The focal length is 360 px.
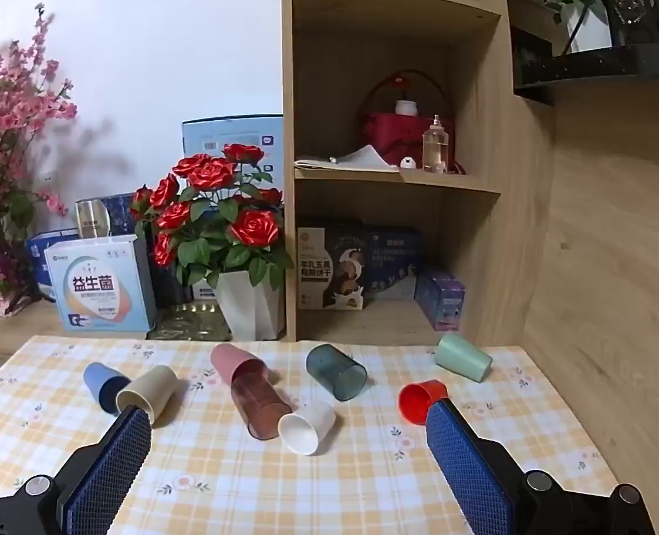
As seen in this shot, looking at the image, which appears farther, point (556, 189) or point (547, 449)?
point (556, 189)

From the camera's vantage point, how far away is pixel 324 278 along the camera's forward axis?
92.0cm

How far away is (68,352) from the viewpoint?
2.094 feet

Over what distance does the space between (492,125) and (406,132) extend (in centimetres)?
20.6

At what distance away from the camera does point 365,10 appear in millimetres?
634

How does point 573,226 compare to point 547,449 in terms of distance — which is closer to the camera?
point 547,449

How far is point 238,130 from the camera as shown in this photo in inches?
33.81

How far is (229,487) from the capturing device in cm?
38.9

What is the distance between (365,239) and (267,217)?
1.152 ft

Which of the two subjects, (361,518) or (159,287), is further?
(159,287)

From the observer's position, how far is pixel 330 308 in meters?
0.948

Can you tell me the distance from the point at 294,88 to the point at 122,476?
624 mm

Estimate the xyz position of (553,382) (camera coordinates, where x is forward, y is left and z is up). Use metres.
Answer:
(0.625, -0.475, -0.219)

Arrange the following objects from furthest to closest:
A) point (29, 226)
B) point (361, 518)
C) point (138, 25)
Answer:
1. point (29, 226)
2. point (138, 25)
3. point (361, 518)

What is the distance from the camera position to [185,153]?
867mm

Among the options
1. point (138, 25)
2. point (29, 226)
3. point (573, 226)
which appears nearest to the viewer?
point (573, 226)

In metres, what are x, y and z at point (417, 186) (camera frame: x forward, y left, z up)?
(0.994, -0.251, 0.231)

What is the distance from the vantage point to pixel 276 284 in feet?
2.118

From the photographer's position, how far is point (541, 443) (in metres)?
0.472

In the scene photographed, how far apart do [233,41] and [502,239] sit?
2.760 ft

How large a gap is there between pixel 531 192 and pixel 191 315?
86.3cm

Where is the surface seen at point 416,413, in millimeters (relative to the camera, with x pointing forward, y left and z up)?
(536, -145, -229)

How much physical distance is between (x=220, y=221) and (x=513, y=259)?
595 mm
